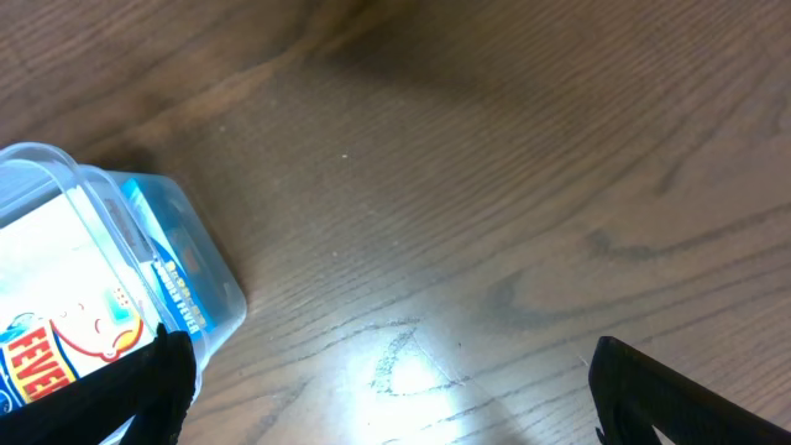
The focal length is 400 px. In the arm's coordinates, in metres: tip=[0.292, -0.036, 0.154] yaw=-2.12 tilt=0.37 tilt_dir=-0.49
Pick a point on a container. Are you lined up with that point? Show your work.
Container: pixel (114, 270)
Going straight down, the gripper lands at: (399, 258)
Error right in the image ≈ -0.136 m
Error up in the image ≈ 0.004 m
Image right, in the arm's axes = (cos(yaw), sin(yaw)) = (cos(-2.12), sin(-2.12)) = (-0.522, -0.853)
Image up, in the arm's axes = (-sin(yaw), cos(yaw)) = (0.853, -0.522)
Move = error right × image right + error up × image up = -0.136 × (-0.522, -0.853) + 0.004 × (0.853, -0.522) = (0.074, 0.114) m
Target = tip + move = (0.292, -0.036) + (0.074, 0.114) = (0.366, 0.078) m
Length of the move = √(0.074² + 0.114²) = 0.136 m
Lined up (within 0.02 m)? 0.136 ≥ 0.02, so no
